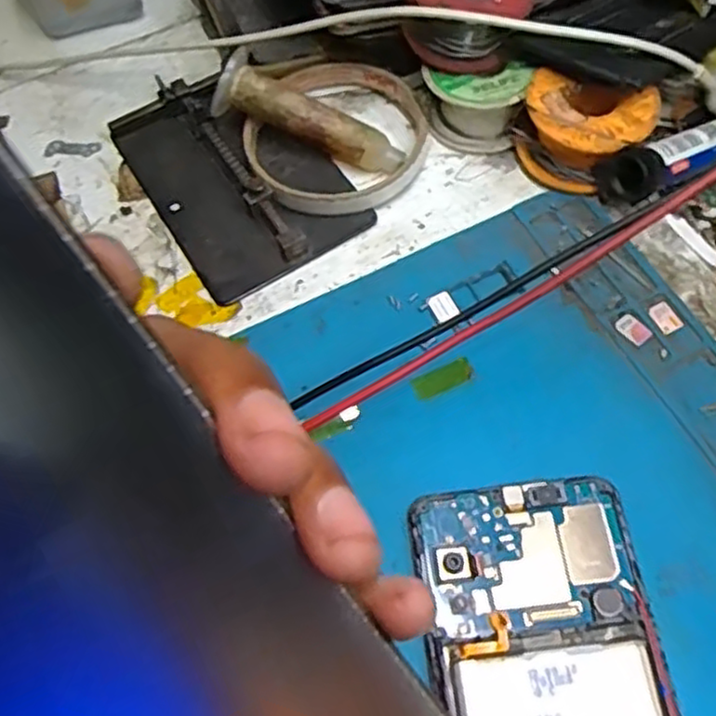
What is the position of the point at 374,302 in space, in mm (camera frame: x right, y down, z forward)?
(7, -23, 295)

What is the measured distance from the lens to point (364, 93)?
13.90 inches

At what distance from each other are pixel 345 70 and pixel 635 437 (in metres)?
0.214

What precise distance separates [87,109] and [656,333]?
11.39 inches

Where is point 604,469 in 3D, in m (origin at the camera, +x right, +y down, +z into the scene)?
(0.089, 0.040, 0.259)

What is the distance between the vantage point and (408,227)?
31.5cm

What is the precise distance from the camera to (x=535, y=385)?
0.276 metres

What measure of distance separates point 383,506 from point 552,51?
19.5 centimetres

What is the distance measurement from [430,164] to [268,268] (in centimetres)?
9.1

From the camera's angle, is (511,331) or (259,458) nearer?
(259,458)

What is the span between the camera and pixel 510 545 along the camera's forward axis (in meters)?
0.243

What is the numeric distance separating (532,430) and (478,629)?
0.075 meters

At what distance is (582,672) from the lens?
0.222 metres

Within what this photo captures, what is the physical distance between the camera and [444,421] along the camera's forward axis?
27.2cm

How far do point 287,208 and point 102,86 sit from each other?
0.138 meters

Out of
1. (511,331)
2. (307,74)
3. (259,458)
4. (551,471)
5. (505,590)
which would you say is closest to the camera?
(259,458)

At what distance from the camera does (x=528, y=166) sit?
1.058 feet

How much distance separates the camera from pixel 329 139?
322mm

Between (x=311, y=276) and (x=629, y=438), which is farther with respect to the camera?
(x=311, y=276)

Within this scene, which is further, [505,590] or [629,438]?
[629,438]

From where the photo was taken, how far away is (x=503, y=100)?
12.11 inches

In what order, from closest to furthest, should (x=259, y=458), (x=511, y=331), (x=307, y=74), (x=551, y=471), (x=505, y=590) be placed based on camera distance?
1. (x=259, y=458)
2. (x=505, y=590)
3. (x=551, y=471)
4. (x=511, y=331)
5. (x=307, y=74)

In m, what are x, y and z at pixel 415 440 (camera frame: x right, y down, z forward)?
(0.021, 0.031, 0.268)
